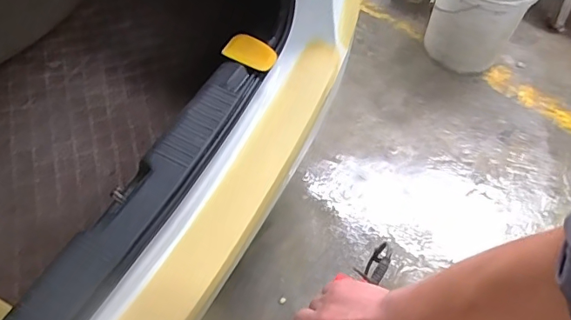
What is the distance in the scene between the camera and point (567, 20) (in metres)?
1.927

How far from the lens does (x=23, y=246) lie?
81.7 cm

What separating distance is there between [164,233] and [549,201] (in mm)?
1284

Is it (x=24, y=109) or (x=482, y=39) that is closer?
(x=24, y=109)

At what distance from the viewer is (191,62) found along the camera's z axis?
1.075m

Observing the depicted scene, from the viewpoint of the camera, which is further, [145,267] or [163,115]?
[163,115]

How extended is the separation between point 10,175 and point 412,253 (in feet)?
3.490

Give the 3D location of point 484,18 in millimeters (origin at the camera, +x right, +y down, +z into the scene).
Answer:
(646, -459, 1590)

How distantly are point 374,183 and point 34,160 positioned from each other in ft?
3.188

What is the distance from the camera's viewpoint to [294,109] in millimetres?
949

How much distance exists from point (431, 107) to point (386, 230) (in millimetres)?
515

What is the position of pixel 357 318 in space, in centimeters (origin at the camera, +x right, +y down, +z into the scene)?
(7.7, 17.0, 52.3)

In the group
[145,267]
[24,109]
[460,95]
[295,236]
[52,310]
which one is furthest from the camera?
[460,95]

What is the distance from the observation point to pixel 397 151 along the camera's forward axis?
1627 mm

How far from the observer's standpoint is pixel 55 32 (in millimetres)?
1113

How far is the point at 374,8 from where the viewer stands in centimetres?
202.0

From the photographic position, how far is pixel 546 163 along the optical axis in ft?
5.289

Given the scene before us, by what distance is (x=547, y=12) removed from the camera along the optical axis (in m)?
1.930

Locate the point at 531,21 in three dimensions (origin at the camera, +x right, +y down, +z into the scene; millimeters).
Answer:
(970, -547, 1931)

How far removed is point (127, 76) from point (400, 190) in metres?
0.890

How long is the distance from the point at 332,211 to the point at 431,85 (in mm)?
650

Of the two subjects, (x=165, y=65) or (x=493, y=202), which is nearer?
(x=165, y=65)

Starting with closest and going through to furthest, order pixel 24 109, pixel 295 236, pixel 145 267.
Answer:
pixel 145 267
pixel 24 109
pixel 295 236
